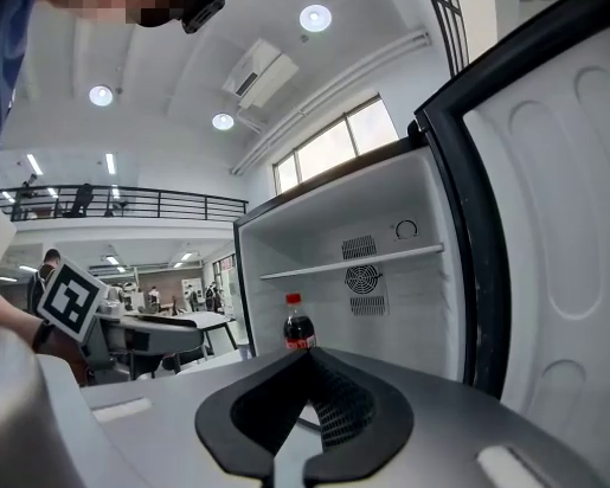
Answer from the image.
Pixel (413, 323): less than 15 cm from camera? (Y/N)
N
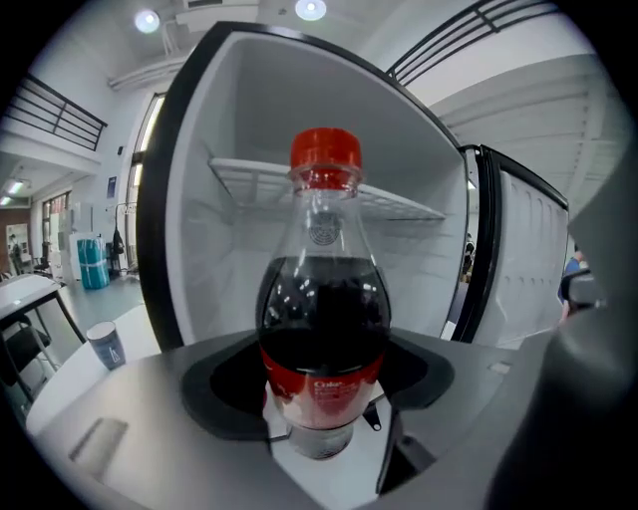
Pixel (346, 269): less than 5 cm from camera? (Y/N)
N
